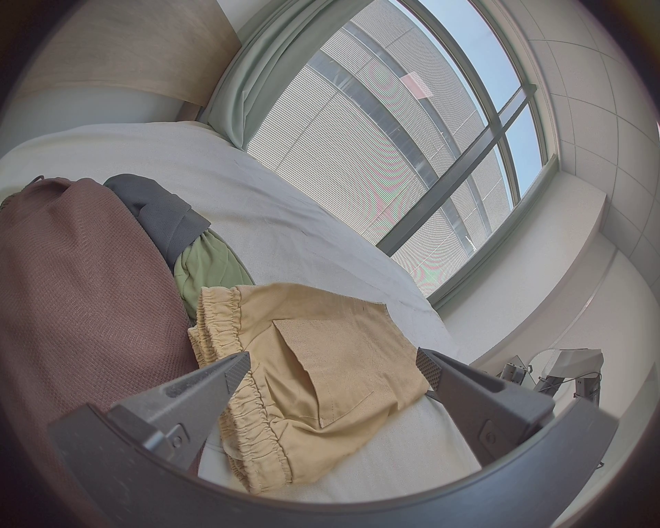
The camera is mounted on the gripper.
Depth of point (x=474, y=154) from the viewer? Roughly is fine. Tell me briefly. It's about 103 cm away.
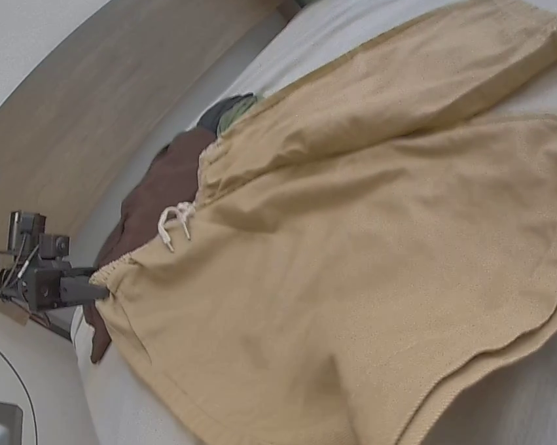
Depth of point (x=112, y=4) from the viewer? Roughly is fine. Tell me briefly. It's about 99 cm away.
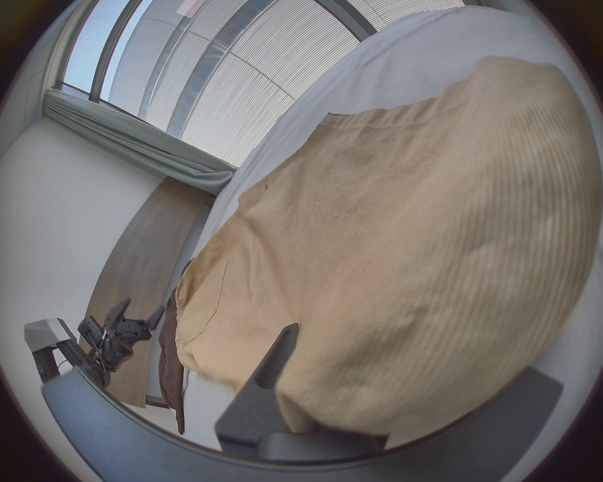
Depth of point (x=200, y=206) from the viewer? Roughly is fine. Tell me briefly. It's about 113 cm away.
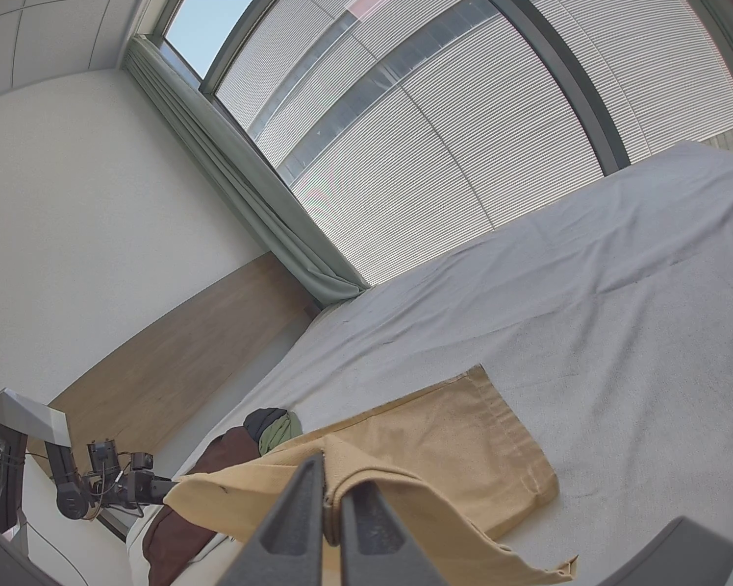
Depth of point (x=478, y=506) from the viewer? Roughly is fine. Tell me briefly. It's about 19 cm away.
